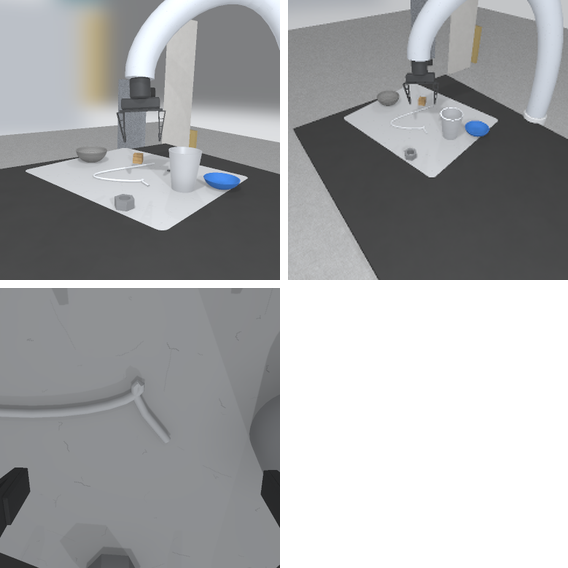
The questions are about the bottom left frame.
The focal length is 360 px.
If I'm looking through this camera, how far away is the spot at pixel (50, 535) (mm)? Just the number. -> 283
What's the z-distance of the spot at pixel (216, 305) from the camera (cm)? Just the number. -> 20.9
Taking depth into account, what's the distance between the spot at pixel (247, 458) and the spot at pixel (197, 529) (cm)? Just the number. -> 7.3
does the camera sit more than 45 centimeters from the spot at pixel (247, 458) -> nope
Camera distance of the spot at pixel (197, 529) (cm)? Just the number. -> 29.1
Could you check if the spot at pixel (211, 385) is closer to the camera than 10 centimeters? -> nope
